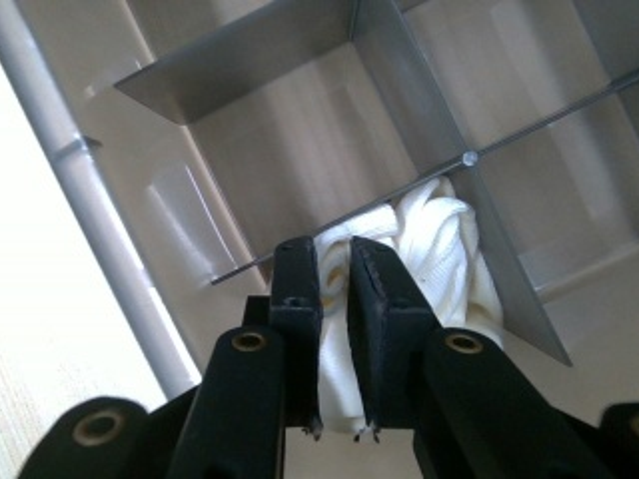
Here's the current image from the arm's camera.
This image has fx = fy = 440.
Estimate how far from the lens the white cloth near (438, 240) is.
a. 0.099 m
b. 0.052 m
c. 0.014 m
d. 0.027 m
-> a.
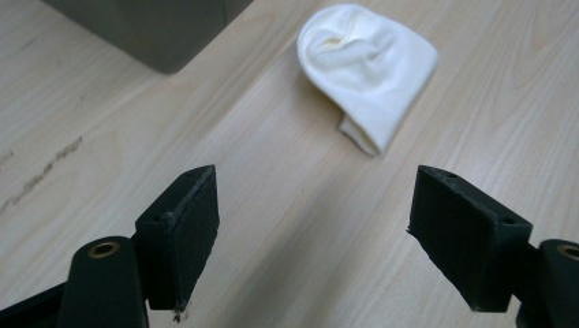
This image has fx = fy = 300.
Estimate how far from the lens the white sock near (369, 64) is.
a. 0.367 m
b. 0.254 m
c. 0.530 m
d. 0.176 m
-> d.
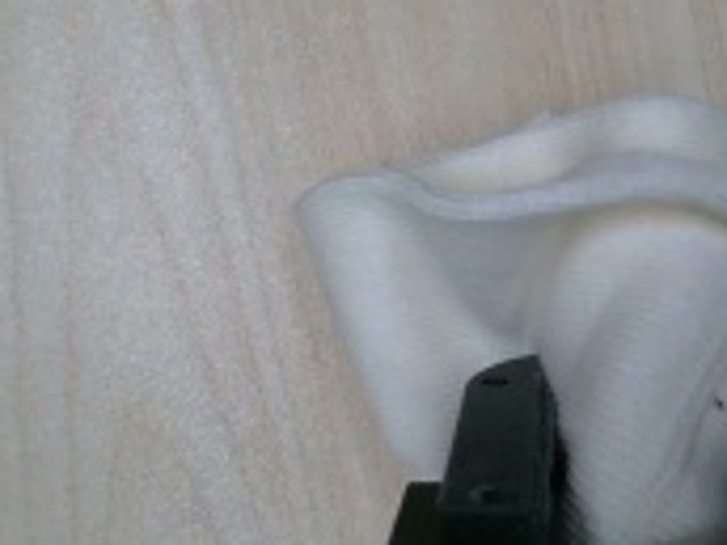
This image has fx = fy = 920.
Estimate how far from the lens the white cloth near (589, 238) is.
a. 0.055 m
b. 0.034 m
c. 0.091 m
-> c.
